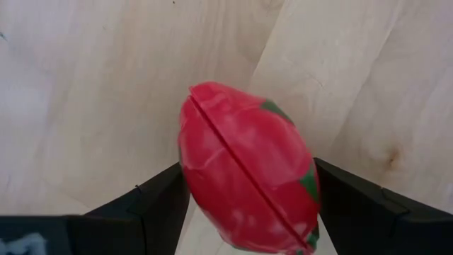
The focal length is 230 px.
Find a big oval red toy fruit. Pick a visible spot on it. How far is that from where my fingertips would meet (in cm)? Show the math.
Where the fingertips would meet: at (249, 167), depth ≈ 10.9 cm
Big oval red toy fruit: at (249, 169), depth ≈ 7.2 cm
Ahead = object depth - fingertip depth = 7.2 - 10.9 = -3.7 cm
Right of the fingertips ≈ -0.4 cm
Down from the fingertips ≈ -0.6 cm
Straight-line distance = √(ahead² + right² + down²) = √((-3.7)² + (-0.4)² + (-0.6)²) = 3.8 cm
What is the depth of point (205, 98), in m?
0.081
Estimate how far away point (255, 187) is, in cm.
7.2
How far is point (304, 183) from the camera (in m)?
0.075
